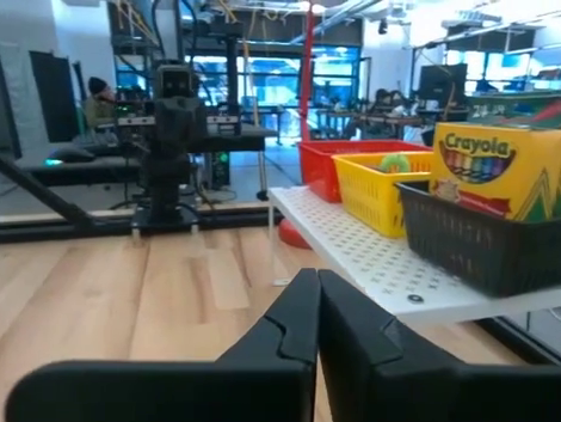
If you stood beside the camera facing the same way as the lens, which side is the black basket seen at (512, 257) on, left or right? right
Which way, left or right, should the robot turn its wrist to bring the yellow basket seen at (369, 193) to the middle of the picture? right
